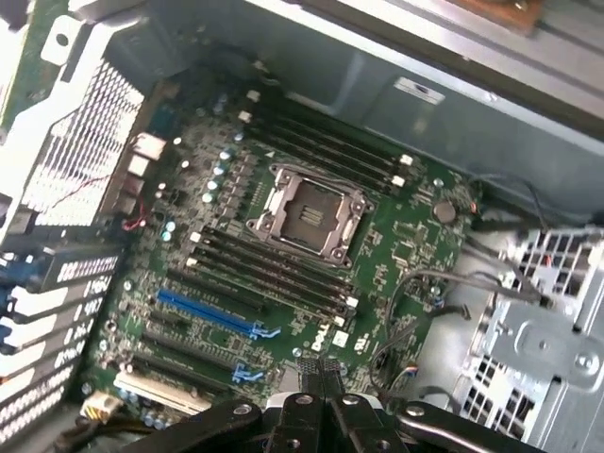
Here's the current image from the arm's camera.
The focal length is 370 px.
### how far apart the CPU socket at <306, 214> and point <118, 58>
189 millimeters

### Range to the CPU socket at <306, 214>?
343 millimeters

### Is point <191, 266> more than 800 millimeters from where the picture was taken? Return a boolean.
false

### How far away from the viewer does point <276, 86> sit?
331 millimeters

